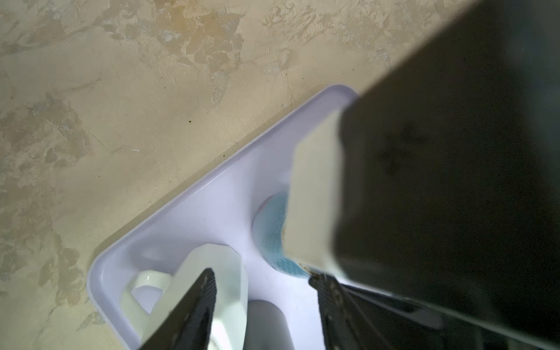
Depth estimate for pixel 273,28, please. Answer: Depth: 10.2 inches.
When you look at this photo, can you tell me which of the two, pixel 380,33 or pixel 173,226, is positioned farther away from the camera that took it? Answer: Pixel 380,33 lies farther out.
how far is pixel 52,273 from pixel 72,36 in real life Answer: ~9.9 inches
Distance of pixel 72,36 from camera < 21 inches? Write 1 for yes and 0 for no. Answer: 1
what depth is pixel 191,109 at Answer: Around 9.4 inches.
How far back from the lens is pixel 101,268? Answer: I'd say 8.5 inches.
How far from the camera would you say pixel 52,273 is? Answer: I'd estimate 8.3 inches.
Could you work out the distance between pixel 101,268 and pixel 273,28? Answer: That's roughly 13.3 inches.
